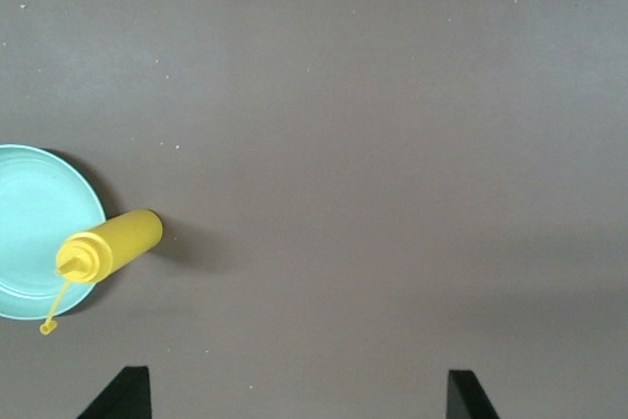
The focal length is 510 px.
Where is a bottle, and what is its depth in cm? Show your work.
Pixel: (100, 250)
Endpoints: (100, 226), (117, 268)
Span in the image = sqrt((117 - 100)**2 + (268 - 226)**2) = 45 px
Physical span ~ 4.2 cm
Depth = focal length * physical span / span in the image = 510 * 4.2 / 45 = 47.6 cm
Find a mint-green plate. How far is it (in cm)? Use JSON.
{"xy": [7, 207], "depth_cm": 57.1}
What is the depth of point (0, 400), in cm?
61.1
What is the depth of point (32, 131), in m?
0.564
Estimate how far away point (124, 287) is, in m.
0.587
